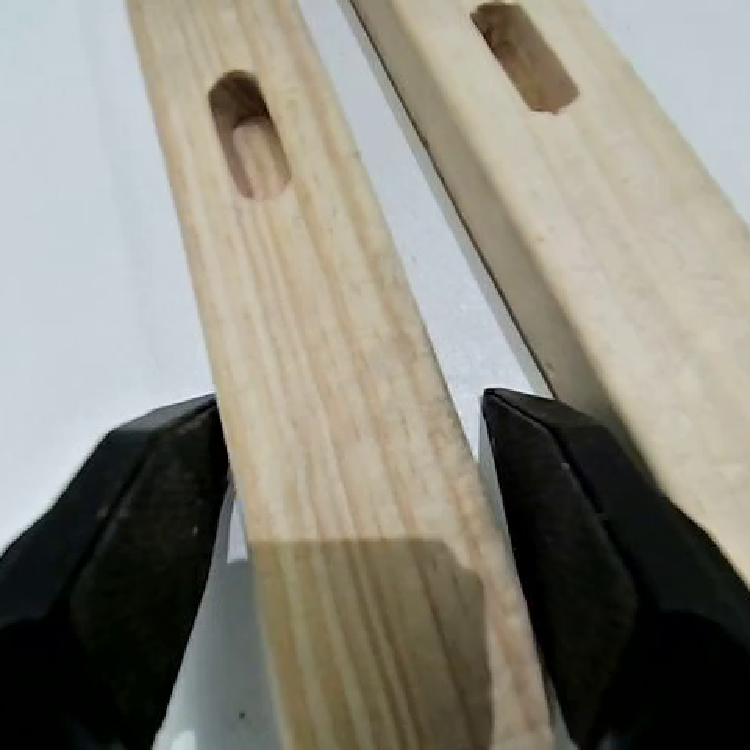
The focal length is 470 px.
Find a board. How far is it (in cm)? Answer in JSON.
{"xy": [400, 647], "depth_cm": 6.7}
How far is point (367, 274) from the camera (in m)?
0.09
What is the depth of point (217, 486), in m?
0.09
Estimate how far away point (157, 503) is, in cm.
7.0
